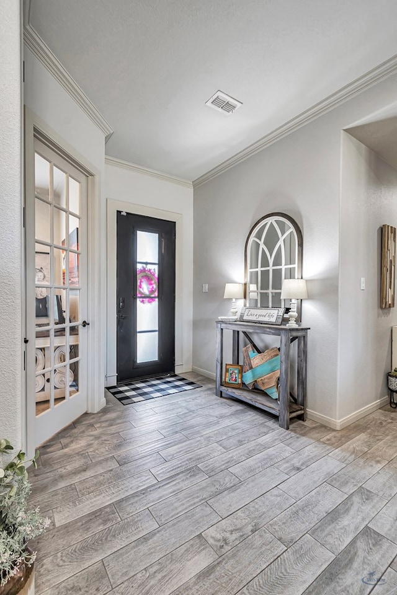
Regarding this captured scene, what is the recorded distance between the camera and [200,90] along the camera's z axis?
2.36 metres

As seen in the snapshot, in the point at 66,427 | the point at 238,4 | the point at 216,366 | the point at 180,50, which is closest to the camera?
the point at 238,4

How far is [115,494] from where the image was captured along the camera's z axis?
1.61m

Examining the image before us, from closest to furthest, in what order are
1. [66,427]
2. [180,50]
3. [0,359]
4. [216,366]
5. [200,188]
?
[0,359], [180,50], [66,427], [216,366], [200,188]

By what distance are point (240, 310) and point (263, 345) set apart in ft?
1.53

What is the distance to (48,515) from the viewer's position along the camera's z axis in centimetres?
145

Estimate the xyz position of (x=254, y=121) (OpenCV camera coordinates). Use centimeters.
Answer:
(55, -172, 274)

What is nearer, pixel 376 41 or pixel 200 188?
pixel 376 41

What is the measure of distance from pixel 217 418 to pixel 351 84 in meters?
3.02

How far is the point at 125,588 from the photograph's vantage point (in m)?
1.09

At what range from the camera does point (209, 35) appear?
6.07 feet

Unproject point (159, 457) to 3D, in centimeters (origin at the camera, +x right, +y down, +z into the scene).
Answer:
(-27, 113, 198)

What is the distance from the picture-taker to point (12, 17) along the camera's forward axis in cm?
105

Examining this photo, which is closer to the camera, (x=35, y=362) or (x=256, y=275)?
(x=35, y=362)

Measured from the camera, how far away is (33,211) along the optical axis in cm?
196

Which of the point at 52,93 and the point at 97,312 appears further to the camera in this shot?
the point at 97,312

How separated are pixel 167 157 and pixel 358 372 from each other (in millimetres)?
3181

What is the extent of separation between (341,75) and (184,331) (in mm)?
3245

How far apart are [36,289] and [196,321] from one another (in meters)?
2.42

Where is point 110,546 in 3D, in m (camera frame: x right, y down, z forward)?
(-0.40, 1.13, 1.28)

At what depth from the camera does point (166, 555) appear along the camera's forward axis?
1.24 meters

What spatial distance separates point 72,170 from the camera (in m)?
2.49

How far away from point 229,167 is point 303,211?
137 cm
